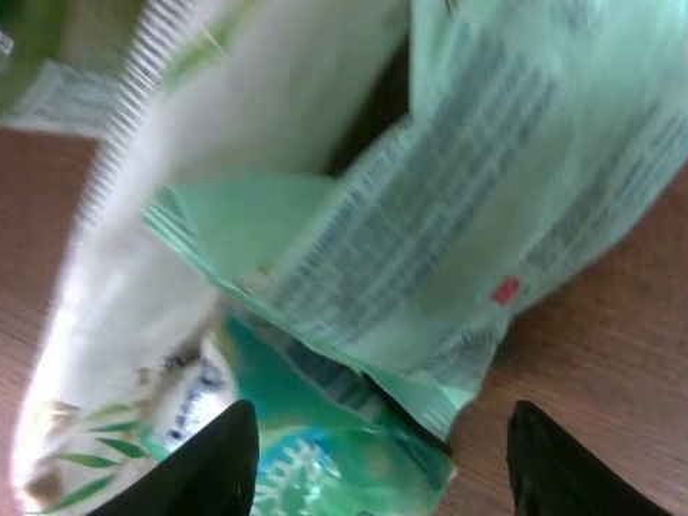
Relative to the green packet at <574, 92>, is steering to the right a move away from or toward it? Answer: toward
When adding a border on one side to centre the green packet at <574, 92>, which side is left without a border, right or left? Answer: left
